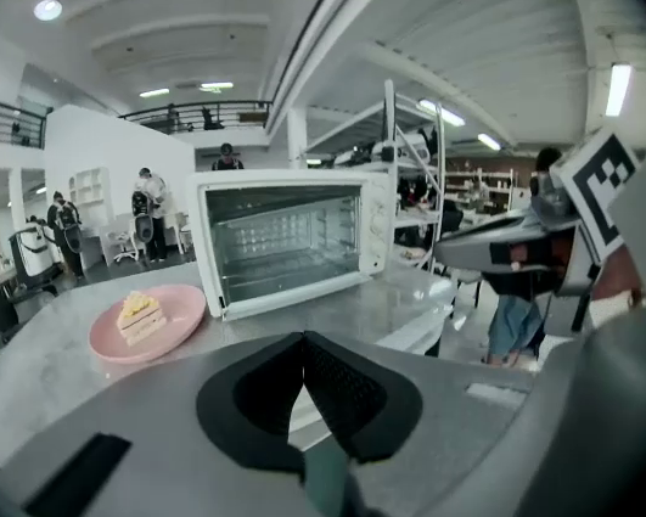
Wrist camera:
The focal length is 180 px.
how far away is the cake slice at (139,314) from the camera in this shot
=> 0.23 metres
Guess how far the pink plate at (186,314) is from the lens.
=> 0.31 metres
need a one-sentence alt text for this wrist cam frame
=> A gripper faces a white toaster oven on a table in a busy workshop, with a slice of cake on a plate to the left.
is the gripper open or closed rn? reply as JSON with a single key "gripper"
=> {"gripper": "closed"}
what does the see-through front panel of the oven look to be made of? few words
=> Clear glass, by the look of it
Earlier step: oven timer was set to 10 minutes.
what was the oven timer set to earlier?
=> The oven timer was set to 10 minutes.
